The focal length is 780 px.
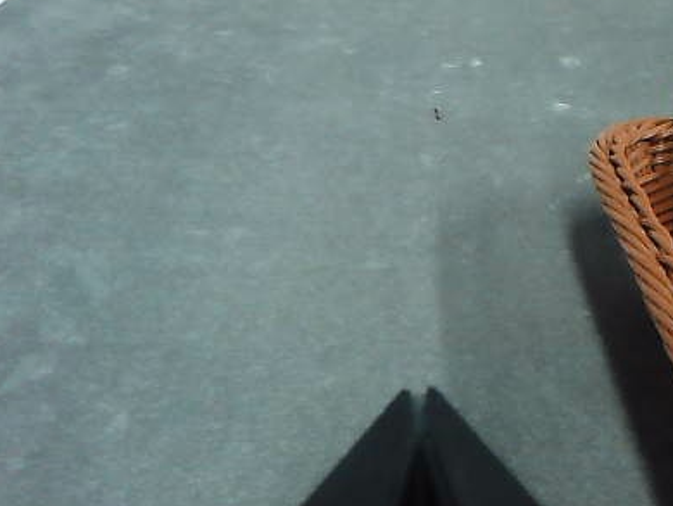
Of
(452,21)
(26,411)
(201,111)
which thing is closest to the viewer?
(26,411)

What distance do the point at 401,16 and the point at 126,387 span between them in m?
0.41

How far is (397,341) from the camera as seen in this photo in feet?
1.02

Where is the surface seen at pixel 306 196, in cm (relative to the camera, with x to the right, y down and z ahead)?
(-1.5, -2.9, 40.0)

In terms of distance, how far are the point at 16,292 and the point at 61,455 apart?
9.7 cm

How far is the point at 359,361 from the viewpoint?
0.30 m

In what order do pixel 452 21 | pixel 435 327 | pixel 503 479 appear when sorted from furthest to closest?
pixel 452 21
pixel 435 327
pixel 503 479

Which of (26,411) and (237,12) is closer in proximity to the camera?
(26,411)

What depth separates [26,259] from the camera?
14.44 inches

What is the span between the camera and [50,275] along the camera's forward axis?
35.6 cm

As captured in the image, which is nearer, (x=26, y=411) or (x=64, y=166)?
(x=26, y=411)

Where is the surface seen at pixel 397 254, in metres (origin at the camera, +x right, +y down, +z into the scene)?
(0.028, 0.001, 0.355)

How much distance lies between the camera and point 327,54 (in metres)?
0.56

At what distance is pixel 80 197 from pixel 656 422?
289 mm

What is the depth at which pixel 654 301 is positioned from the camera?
0.734 feet

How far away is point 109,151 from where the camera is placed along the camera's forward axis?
0.45 metres

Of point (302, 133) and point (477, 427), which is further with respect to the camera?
point (302, 133)

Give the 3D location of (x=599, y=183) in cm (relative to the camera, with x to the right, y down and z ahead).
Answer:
(9.6, -2.5, 27.9)

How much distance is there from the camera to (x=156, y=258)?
1.192 ft

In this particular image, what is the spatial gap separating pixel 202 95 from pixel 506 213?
22.1 centimetres

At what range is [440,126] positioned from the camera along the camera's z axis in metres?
0.46

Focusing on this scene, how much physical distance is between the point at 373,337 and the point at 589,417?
0.290ft
